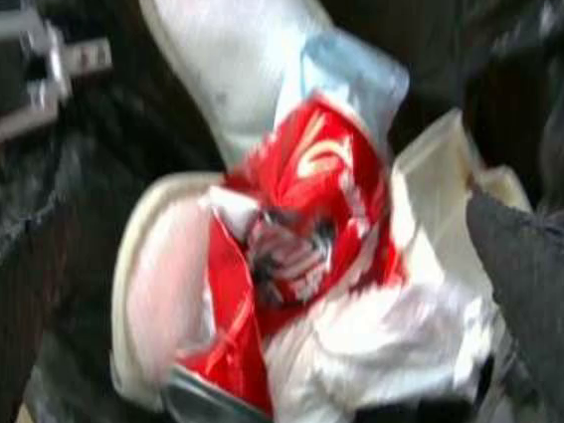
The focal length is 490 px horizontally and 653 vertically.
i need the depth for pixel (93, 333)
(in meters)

It's roughly 0.217 metres from the lens.

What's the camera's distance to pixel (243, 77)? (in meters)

Pixel (243, 77) sits about 0.287 metres away.

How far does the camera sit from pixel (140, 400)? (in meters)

Around 0.201 metres.

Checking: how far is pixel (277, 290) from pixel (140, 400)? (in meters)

Close to 0.068 metres.

